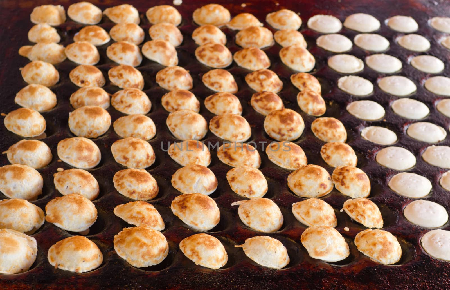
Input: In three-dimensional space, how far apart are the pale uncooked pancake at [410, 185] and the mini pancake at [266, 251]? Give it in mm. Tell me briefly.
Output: Somewhere around 172 mm.
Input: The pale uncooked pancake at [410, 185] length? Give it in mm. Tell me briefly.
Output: Maybe 41 mm.
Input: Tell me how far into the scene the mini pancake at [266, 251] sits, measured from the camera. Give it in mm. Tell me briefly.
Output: 602 mm or so.
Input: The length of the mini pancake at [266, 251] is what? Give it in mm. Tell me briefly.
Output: 48 mm end to end.
